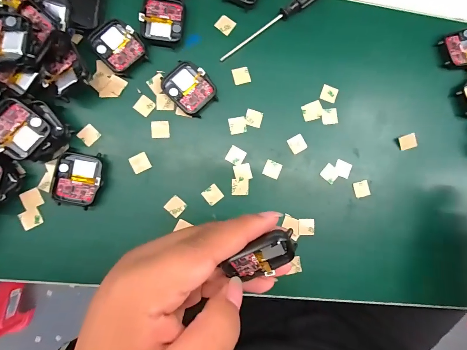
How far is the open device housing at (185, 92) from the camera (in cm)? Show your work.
Edge pixels: (179, 62), (215, 99)
True span ≈ 4.7 cm
Span in the image = √((215 − 179)² + (99 − 62)²) = 52 px
Focal length ≈ 270 px
Distance from the camera = focal length × true span / span in the image = 270 × 4.7 / 52 = 24.4 cm
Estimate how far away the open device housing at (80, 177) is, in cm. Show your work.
Edge pixels: (83, 153), (72, 204)
True span ≈ 4.5 cm
Span in the image = √((83 − 72)² + (204 − 153)²) = 52 px
Distance from the camera = focal length × true span / span in the image = 270 × 4.5 / 52 = 23.4 cm
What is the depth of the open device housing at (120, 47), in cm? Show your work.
Edge pixels: (101, 25), (132, 66)
True span ≈ 4.6 cm
Span in the image = √((132 − 101)² + (66 − 25)²) = 51 px
Distance from the camera = focal length × true span / span in the image = 270 × 4.6 / 51 = 24.4 cm
